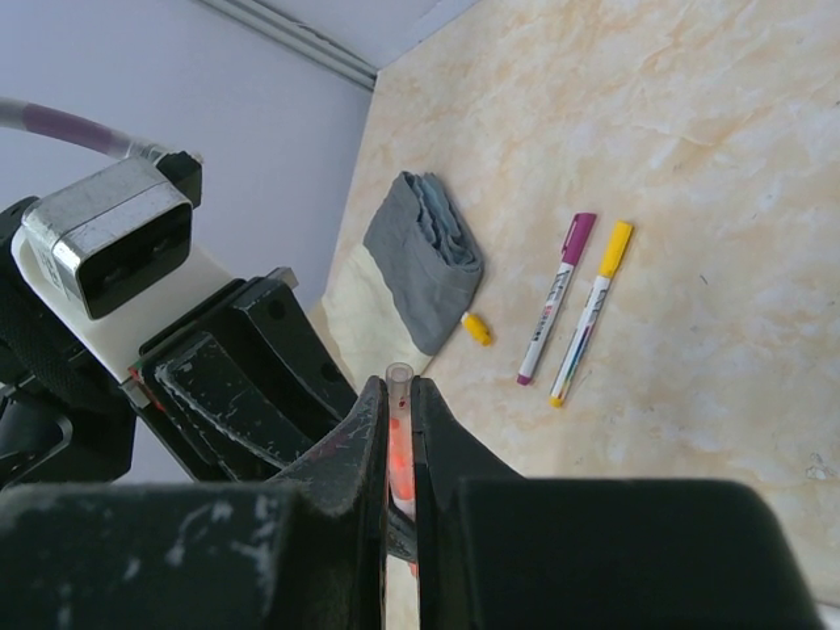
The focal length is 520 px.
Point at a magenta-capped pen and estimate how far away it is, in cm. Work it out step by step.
Pixel: (584, 219)
Edges: (520, 384), (586, 212)
Apparent span = √((586 - 520)² + (384 - 212)²) = 184 px
Real span ≈ 14.0 cm
Distance from the camera = focal length · real span / apparent span = 520 · 14.0 / 184 = 39.6 cm
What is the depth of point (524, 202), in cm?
46.0
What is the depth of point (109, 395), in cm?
25.0
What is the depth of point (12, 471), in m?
0.24
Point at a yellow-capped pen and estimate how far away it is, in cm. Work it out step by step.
Pixel: (610, 261)
Edges: (555, 406), (625, 224)
Apparent span = √((625 - 555)² + (406 - 224)²) = 195 px
Real span ≈ 13.7 cm
Distance from the camera = focal length · real span / apparent span = 520 · 13.7 / 195 = 36.5 cm
